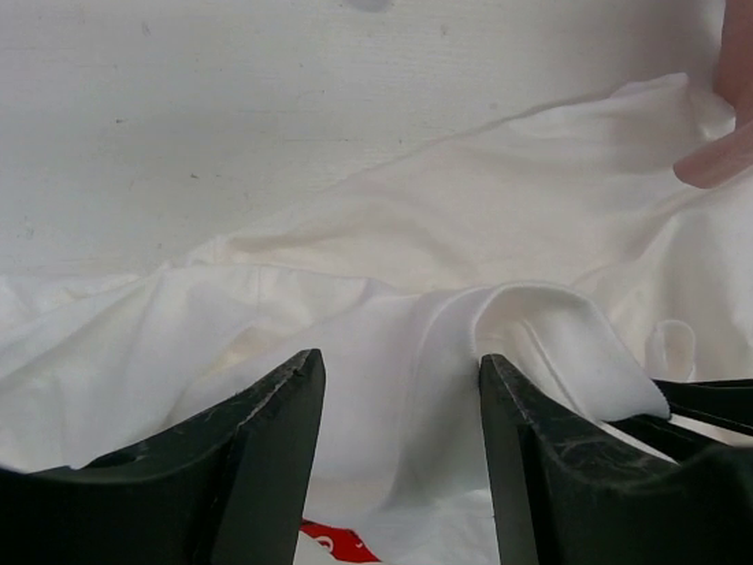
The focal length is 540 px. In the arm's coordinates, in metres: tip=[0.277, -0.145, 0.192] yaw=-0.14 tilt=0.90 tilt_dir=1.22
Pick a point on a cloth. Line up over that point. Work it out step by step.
Cloth: pixel (467, 249)
Spot straight below the gripper: (339, 327)
Offset right in the image ≈ 0.078 m
Offset up in the image ≈ 0.046 m
Image right, in the arm's axes = (cos(yaw), sin(yaw)) = (cos(-0.14), sin(-0.14)) = (0.990, -0.140)
Image up, in the arm's axes = (-sin(yaw), cos(yaw)) = (0.140, 0.990)
Move = offset right × image right + offset up × image up = 0.078 × (0.990, -0.140) + 0.046 × (0.140, 0.990) = (0.084, 0.035) m
Target = tip + move = (0.277, -0.145) + (0.084, 0.035) = (0.361, -0.110) m
Length of the move = √(0.084² + 0.035²) = 0.091 m
Lined up to begin with (within 0.02 m)? 0.091 ≥ 0.02, so no
